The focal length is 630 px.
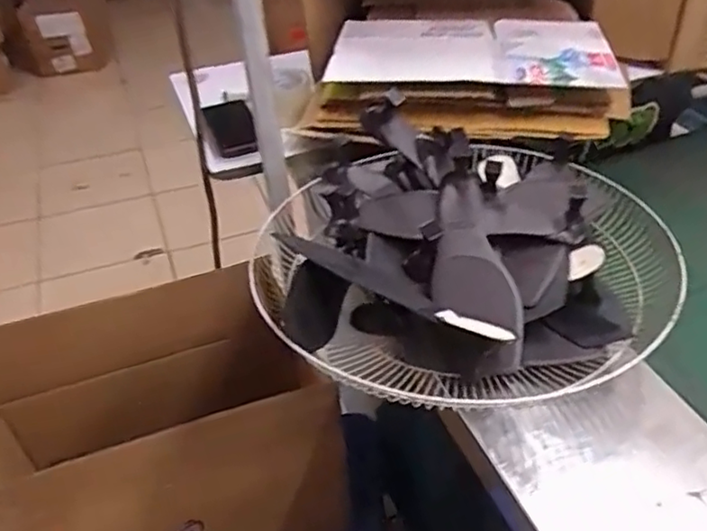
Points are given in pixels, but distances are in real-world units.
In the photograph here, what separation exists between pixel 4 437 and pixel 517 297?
2.672 ft

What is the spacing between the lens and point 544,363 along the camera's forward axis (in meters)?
0.583

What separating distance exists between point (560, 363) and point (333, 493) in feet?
1.557

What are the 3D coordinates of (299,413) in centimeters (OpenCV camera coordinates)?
(-6.6, 18.4, 78.9)

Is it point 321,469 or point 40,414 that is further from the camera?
point 40,414

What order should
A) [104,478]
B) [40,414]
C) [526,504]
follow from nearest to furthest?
[526,504], [104,478], [40,414]

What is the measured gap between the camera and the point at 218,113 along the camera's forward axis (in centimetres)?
116.5

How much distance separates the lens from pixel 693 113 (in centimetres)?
112.3

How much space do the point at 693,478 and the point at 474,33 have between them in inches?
29.50

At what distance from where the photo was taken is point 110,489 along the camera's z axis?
30.15 inches

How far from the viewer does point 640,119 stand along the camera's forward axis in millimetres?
1007

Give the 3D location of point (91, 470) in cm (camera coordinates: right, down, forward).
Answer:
(-29.6, 23.3, 73.6)

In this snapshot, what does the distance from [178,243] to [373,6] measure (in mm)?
1230

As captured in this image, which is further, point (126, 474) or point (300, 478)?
point (300, 478)

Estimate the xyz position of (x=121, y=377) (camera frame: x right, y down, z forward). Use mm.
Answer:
(-360, 175, 1012)

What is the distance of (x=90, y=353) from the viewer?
3.218 feet

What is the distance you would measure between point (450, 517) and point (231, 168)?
61.1cm

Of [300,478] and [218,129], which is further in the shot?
[218,129]

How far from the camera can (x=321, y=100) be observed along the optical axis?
938 millimetres

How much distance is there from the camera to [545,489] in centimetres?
51.0

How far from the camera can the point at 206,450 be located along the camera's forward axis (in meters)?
0.778

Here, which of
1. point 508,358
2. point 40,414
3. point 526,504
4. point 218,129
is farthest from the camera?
point 218,129

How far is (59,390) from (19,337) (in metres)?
0.108
